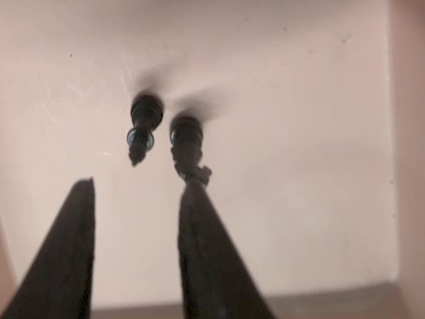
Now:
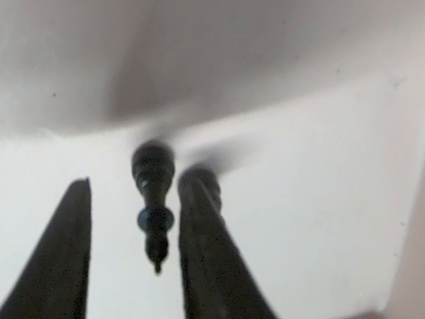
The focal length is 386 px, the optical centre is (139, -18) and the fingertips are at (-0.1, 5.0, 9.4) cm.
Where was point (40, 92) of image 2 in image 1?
[62, 54]
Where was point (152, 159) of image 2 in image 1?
[144, 101]
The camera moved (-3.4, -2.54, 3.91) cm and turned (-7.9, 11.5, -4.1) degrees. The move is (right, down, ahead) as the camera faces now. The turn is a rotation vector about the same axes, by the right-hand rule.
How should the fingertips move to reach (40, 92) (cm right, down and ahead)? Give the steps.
Match in image 1: (62, 54)
Lens distortion: small
Without the rotation = (62, 54) rotated by (7.9, -11.5, 4.1) degrees = (-25, -6)
Disparity in y = -6 - 92 = -98 px
Pixels from centre = -6 - (-18) = 12 px
Depth = (focal length * move down - pixels from centre * move ahead) / disparity = (386 * (-2.54) - 12 * 3.91) / (-98) = (-980.44 - 46.92) / (-98) = -1027.36 / (-98) = 10.5 cm
Right of the camera ~ -2.7 cm
Down from the camera ~ 2.8 cm
Offset = (right, down, depth) - fingertips = (-2.7, 2.8, 10.5) - (-0.1, 5.0, 9.4) = (-2.6, -2.2, 1.1) cm
Between the fingers? no
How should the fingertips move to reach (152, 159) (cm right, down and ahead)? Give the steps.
Match in image 1: (144, 101)
Lens distortion: small
Without the rotation = (144, 101) rotated by (7.9, -11.5, 4.1) degrees = (60, 44)
Disparity in y = 44 - 159 = -115 px
Pixels from centre = 44 - (-18) = 62 px
Depth = (focal length * move down - pixels from centre * move ahead) / disparity = (386 * (-2.54) - 62 * 3.91) / (-115) = (-980.44 - 242.42) / (-115) = -1222.86 / (-115) = 10.6 cm
Right of the camera ~ 0.4 cm
Down from the camera ~ 4.5 cm
Offset = (right, down, depth) - fingertips = (0.4, 4.5, 10.6) - (-0.1, 5.0, 9.4) = (0.5, -0.5, 1.2) cm
Between the fingers? maybe
